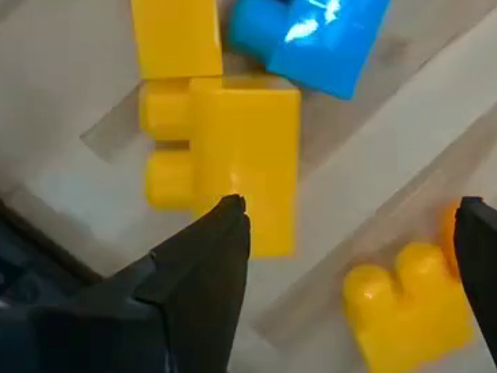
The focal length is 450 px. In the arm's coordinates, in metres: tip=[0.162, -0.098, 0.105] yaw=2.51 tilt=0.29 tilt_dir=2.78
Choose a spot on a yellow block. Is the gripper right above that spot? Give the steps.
Yellow block: at (237, 111)
Where the gripper would land: (300, 152)
Gap right in the image ≈ -0.022 m
Gap up in the image ≈ 0.016 m
Image right, in the arm's axes = (cos(yaw), sin(yaw)) = (cos(2.51), sin(2.51)) = (-0.807, 0.590)
Image up, in the arm's axes = (-sin(yaw), cos(yaw)) = (-0.590, -0.807)
Move = gap right * image right + gap up * image up = -0.022 * (-0.807, 0.590) + 0.016 * (-0.590, -0.807) = (0.008, -0.026) m
New position = tip + move = (0.162, -0.098) + (0.008, -0.026) = (0.170, -0.124) m
Length of the move = sqrt(0.008^2 + (-0.026)^2) = 0.027 m
Lined up (within 0.02 m)? 0.027 >= 0.02, so no
